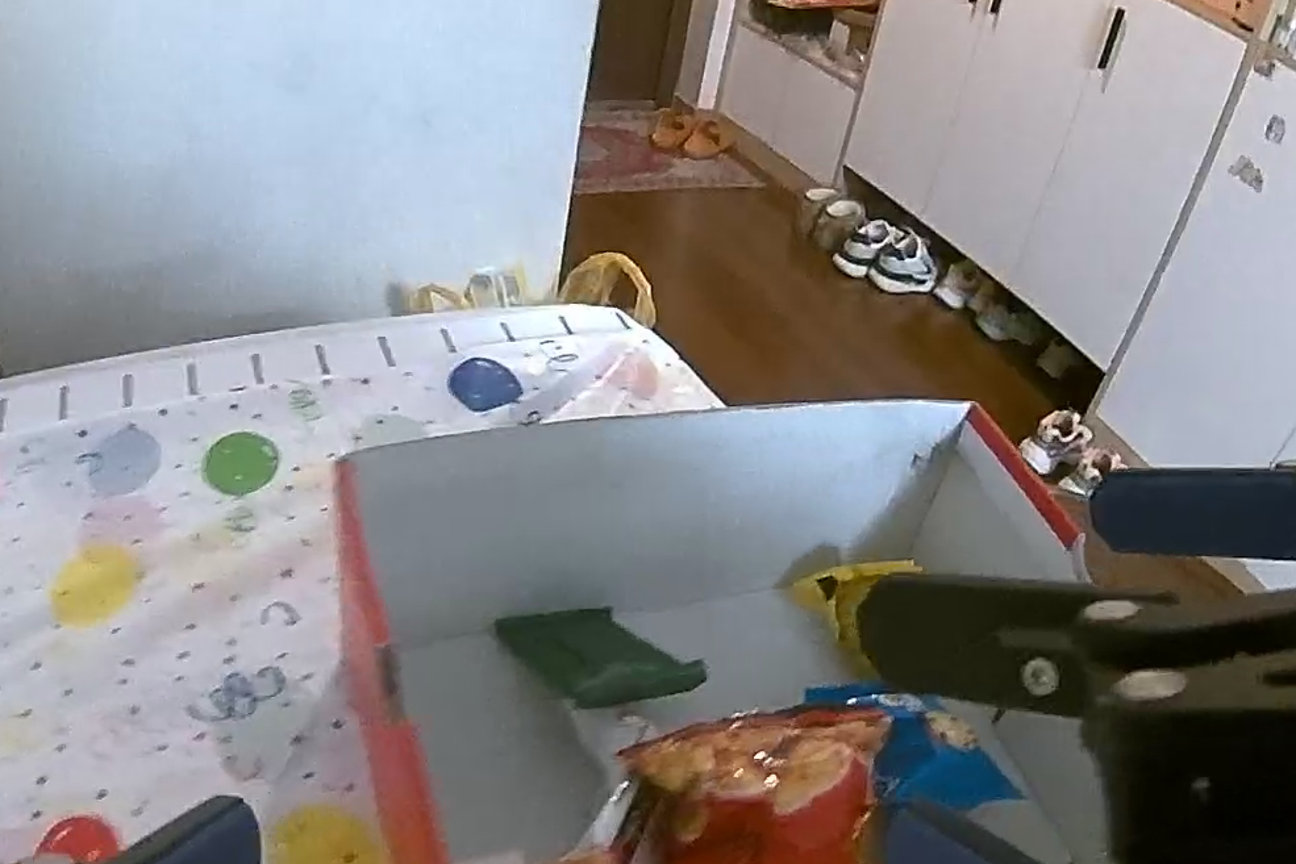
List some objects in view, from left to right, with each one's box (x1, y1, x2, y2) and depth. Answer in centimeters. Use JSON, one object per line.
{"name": "orange slipper", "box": [650, 109, 697, 151], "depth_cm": 274.5}
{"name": "orange slipper", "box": [682, 116, 735, 159], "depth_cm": 273.6}
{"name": "white cabinet", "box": [720, 24, 857, 183], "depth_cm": 250.9}
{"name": "sneaker", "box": [833, 220, 900, 277], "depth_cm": 224.9}
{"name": "sneaker", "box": [870, 230, 939, 293], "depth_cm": 222.3}
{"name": "sneaker", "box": [934, 258, 987, 310], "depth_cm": 221.1}
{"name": "sneaker", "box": [1020, 410, 1093, 477], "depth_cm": 177.1}

